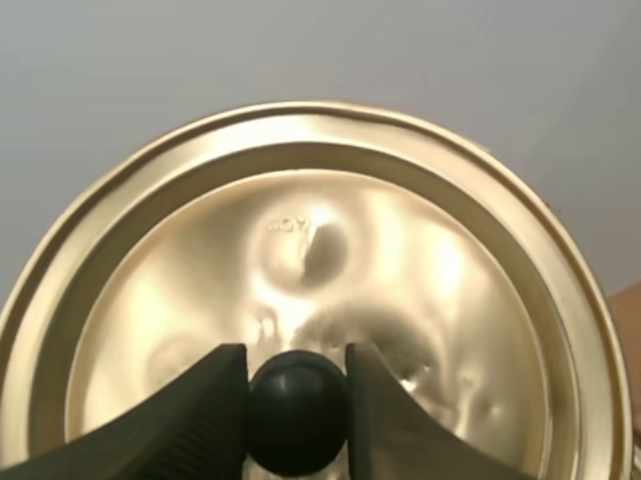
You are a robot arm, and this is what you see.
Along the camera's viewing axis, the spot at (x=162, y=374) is 5.9 inches out.
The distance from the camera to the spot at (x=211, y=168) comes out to 6.1 inches.
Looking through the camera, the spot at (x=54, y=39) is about 13.2 inches away.
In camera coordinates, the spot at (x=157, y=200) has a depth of 6.1 inches.
